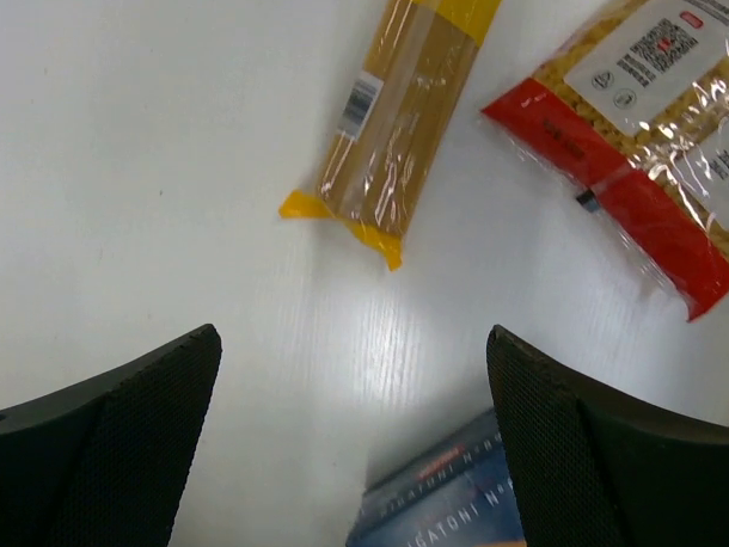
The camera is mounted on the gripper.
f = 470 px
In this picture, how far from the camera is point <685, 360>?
306 mm
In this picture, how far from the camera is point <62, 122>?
338 mm
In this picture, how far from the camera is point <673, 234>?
258 mm
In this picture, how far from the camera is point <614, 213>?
277 mm
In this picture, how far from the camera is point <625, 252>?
301 mm
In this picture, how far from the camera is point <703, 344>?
303 mm
